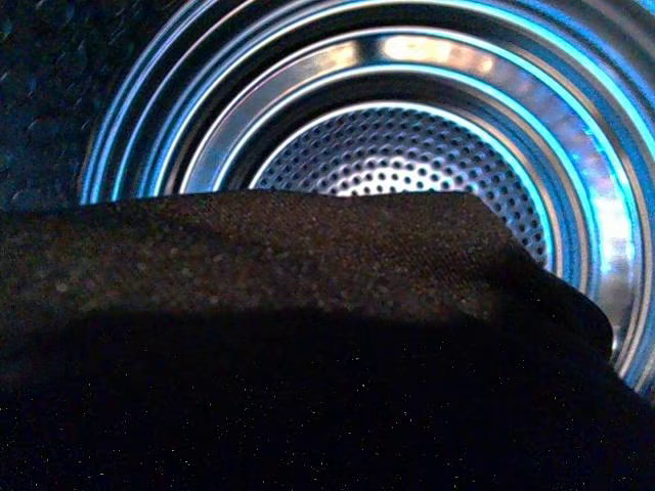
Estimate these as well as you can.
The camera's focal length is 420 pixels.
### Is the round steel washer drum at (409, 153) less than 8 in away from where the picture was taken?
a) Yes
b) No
b)

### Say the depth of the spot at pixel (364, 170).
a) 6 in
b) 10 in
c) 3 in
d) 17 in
d)

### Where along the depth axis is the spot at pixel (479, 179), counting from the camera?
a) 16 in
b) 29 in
a)

